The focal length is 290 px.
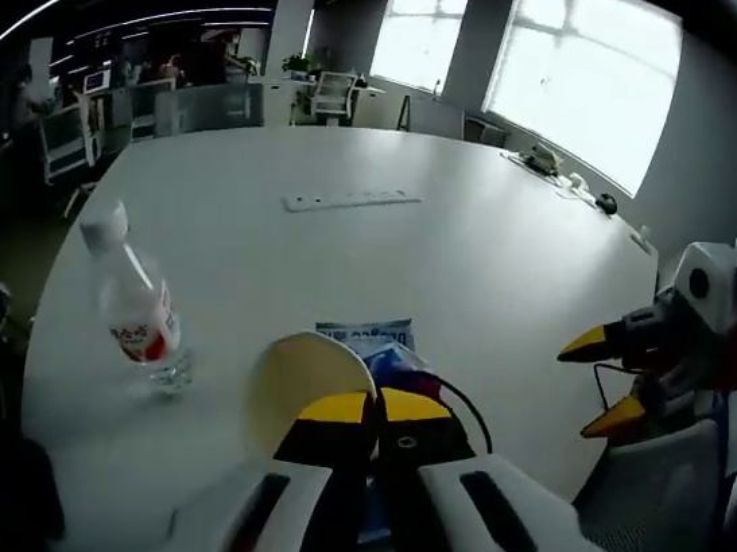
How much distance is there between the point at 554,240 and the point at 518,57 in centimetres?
256.9

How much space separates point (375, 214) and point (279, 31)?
17.773ft

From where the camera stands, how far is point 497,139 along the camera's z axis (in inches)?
84.89

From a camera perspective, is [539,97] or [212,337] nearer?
[212,337]

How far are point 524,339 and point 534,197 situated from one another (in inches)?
29.77

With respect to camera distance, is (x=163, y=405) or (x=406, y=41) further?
(x=406, y=41)

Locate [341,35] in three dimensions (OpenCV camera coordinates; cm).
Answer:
(-54.3, -449.7, 391.4)

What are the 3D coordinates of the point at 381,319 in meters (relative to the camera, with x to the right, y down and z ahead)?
(0.015, 0.050, 0.324)

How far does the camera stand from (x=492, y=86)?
2188 millimetres

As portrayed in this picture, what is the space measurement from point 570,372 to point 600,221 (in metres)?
1.09

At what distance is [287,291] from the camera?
0.33 m

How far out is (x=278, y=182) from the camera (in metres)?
0.53

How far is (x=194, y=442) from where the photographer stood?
17.5cm

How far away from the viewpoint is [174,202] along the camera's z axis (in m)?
0.42

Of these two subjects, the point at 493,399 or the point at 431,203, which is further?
the point at 431,203

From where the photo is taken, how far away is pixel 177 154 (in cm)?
58.7

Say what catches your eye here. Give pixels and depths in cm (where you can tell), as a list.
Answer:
- flat strip (349, 198): 53.3 cm
- water bottle (140, 322)

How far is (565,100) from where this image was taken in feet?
5.53
